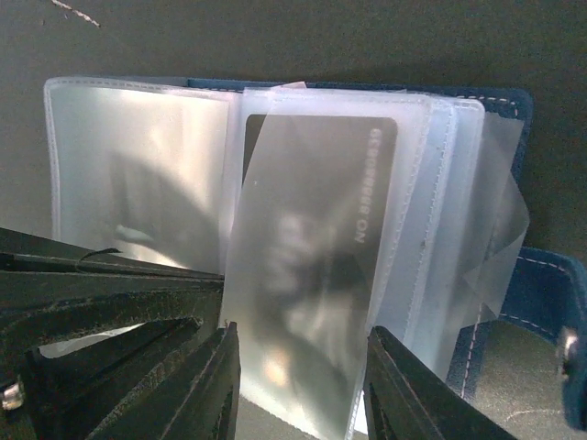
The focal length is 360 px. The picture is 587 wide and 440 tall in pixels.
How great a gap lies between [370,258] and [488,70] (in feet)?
0.193

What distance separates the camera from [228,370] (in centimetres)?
8.5

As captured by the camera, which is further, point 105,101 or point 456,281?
point 105,101

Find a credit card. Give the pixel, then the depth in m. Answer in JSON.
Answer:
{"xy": [316, 247], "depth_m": 0.100}

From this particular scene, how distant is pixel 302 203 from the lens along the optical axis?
10.1 centimetres

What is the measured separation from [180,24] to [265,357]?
4.61 inches

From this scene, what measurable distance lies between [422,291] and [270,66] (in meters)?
0.083

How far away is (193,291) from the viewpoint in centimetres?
10.7

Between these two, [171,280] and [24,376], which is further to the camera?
[171,280]

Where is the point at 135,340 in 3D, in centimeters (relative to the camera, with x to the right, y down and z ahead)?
(-5.0, 3.8, 11.5)

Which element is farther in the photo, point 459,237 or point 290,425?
point 290,425

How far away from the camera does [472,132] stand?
0.092 metres

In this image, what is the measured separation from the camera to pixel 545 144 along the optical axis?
0.091 metres

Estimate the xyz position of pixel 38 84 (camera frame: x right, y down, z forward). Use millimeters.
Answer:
(-109, -60, 155)

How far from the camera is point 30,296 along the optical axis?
0.249 feet

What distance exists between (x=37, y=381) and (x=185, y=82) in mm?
102

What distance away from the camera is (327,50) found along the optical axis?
0.108 metres

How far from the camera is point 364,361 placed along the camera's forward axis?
9.7 cm
